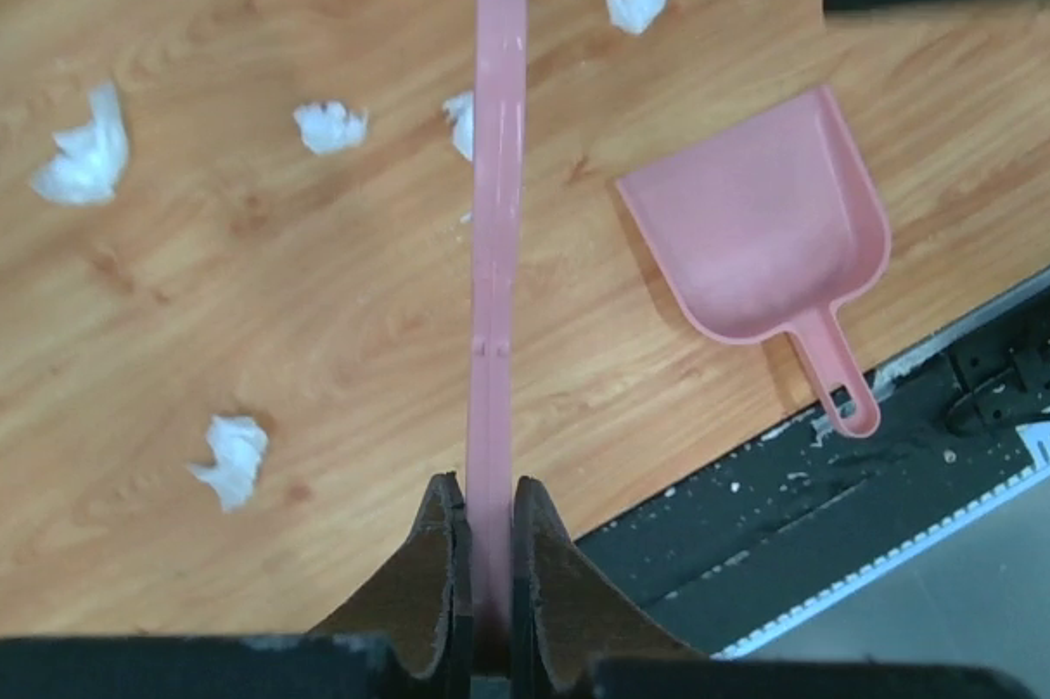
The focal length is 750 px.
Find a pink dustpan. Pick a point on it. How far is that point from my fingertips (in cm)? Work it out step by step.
Where the fingertips would meet: at (494, 484), depth ≈ 14.9 cm
Pink dustpan: at (755, 208), depth ≈ 46.9 cm
Ahead = object depth - fingertip depth = 46.9 - 14.9 = 32.0 cm
Right of the fingertips ≈ 16.1 cm
Down from the fingertips ≈ -13.6 cm
Straight-line distance = sqrt(ahead^2 + right^2 + down^2) = sqrt(32.0^2 + 16.1^2 + (-13.6)^2) = 38.3 cm
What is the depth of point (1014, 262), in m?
0.494
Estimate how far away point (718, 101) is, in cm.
45.8
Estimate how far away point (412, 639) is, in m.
0.071
